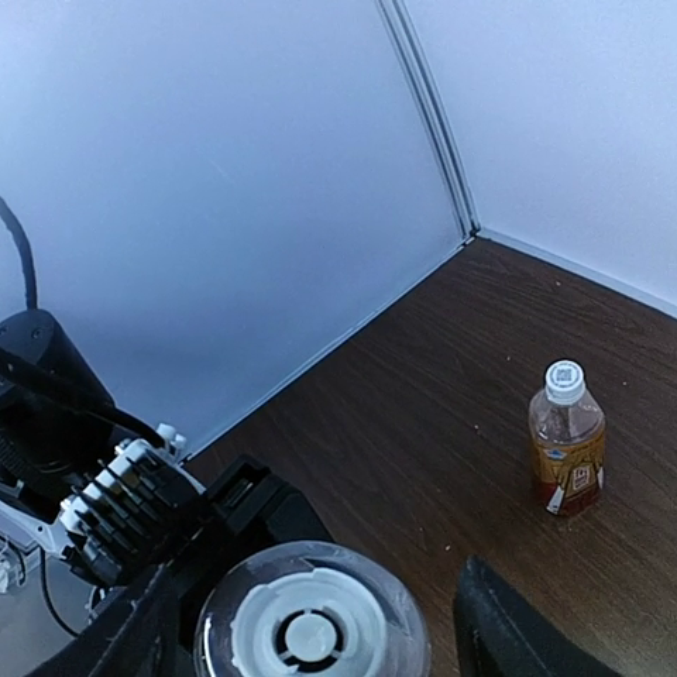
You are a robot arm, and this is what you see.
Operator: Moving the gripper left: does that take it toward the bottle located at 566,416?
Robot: no
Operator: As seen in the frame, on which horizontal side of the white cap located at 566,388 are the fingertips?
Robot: left
